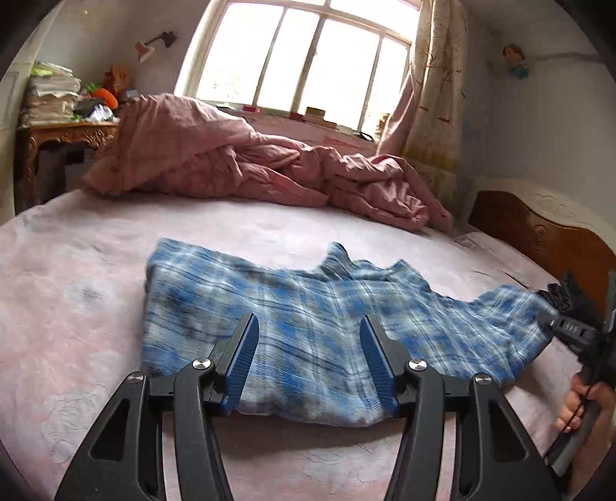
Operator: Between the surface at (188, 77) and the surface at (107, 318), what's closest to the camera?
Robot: The surface at (107, 318).
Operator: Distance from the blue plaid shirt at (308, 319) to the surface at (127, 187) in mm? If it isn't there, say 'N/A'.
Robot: 508 mm.
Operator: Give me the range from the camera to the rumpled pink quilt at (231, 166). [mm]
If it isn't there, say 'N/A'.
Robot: 585 mm.
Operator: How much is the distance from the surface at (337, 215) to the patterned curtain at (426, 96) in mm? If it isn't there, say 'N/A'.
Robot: 1060 mm.
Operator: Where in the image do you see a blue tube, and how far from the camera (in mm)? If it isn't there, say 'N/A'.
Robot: N/A
